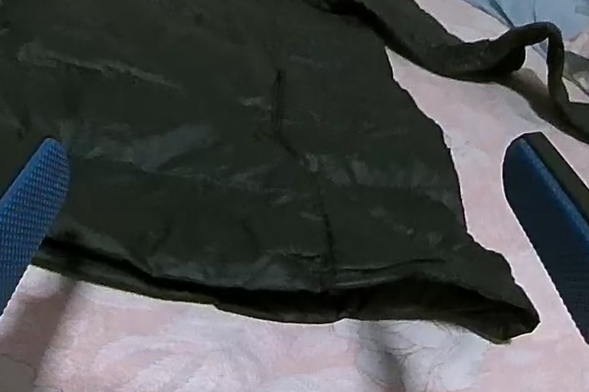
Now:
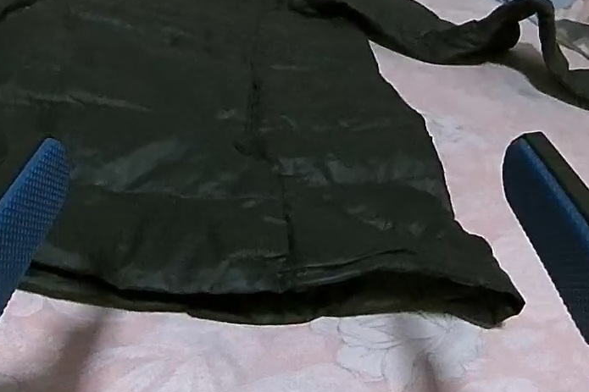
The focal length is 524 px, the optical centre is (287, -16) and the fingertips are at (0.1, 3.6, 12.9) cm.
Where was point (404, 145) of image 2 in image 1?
[422, 154]
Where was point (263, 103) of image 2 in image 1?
[286, 95]
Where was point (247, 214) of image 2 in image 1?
[282, 209]
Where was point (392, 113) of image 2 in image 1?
[410, 121]
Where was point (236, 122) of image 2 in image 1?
[262, 111]
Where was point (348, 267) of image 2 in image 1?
[383, 272]
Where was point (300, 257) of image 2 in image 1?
[336, 258]
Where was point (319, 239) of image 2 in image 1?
[351, 241]
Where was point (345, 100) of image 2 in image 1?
[365, 102]
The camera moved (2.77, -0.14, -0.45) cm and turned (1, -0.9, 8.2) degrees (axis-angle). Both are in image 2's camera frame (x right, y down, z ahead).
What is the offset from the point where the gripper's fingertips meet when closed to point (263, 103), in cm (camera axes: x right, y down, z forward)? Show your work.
Match in image 1: (286, 95)
Lens distortion: small
Corrected for the turn = (286, 95) rotated by (-1, 0.9, -8.2) degrees = (311, 103)
Shift in x = 311 - 263 = 48 px
Pixels from centre = 311 - 287 = 24 px
Depth = (focal length · move right - pixels from centre · move ahead) / shift = (524 · 2.77 - 24 · (-0.45)) / 48 = (1451.48 - (-10.8)) / 48 = 1462.28 / 48 = 30.5 cm
Right of the camera = (x - centre x) · depth / focal length = (263 - 287) · 30.5 / 524 = -1.4 cm
Down from the camera = (y - centre y) · depth / focal length = (103 - (-16)) · 30.5 / 524 = 6.9 cm
From the fingertips = (right, down, depth) - fingertips = (-1.4, 6.9, 30.5) - (0.1, 3.6, 12.9) = (-1.5, 3.3, 17.6) cm
Between the fingers? no
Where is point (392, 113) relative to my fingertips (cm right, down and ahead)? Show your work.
Match in image 1: (410, 121)
Lens distortion: small
Corrected for the turn = (410, 121) rotated by (-1, 0.9, -8.2) degrees = (438, 112)
Shift in x = 438 - 392 = 46 px
Pixels from centre = 438 - 287 = 151 px
Depth = (focal length · move right - pixels from centre · move ahead) / shift = (524 · 2.77 - 151 · (-0.45)) / 46 = (1451.48 - (-67.95)) / 46 = 1519.43 / 46 = 33.0 cm
Right of the camera ≈ 6.9 cm
Down from the camera ≈ 8.4 cm
From the fingertips = (right, down, depth) - fingertips = (6.9, 8.4, 33.0) - (0.1, 3.6, 12.9) = (6.8, 4.8, 20.1) cm
Between the fingers? no
